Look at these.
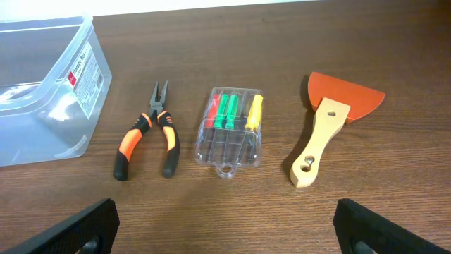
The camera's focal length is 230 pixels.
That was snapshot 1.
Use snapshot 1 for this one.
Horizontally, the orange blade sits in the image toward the right.
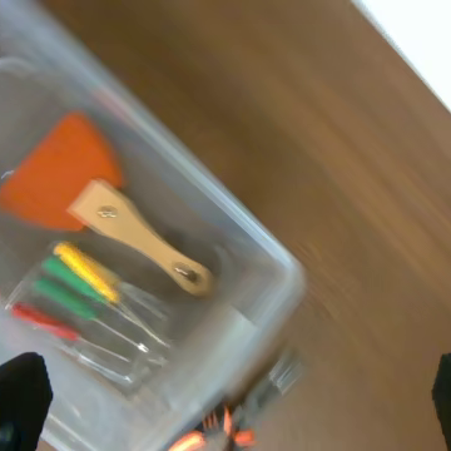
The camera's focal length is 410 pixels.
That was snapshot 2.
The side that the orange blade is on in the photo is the left.
